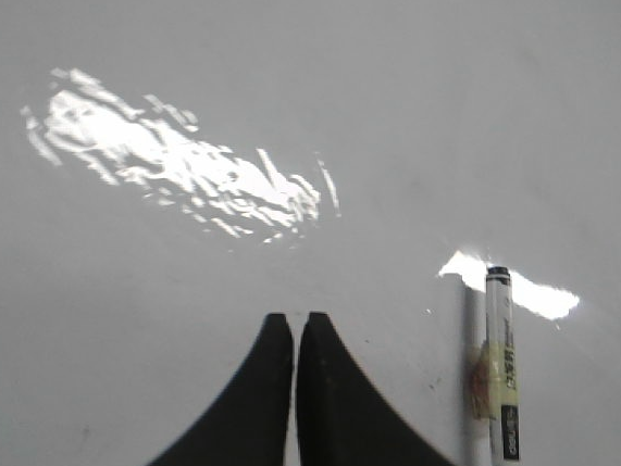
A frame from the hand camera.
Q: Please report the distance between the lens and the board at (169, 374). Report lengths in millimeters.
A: 228 mm
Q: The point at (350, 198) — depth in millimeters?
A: 300 mm
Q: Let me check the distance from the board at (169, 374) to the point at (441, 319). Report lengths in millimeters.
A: 170 mm
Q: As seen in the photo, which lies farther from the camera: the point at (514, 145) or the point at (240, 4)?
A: the point at (514, 145)
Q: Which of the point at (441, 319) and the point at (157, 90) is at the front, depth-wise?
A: the point at (157, 90)
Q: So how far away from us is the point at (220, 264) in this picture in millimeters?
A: 249 mm
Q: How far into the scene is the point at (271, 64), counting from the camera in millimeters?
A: 280 mm
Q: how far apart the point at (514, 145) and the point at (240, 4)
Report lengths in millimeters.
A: 234 mm
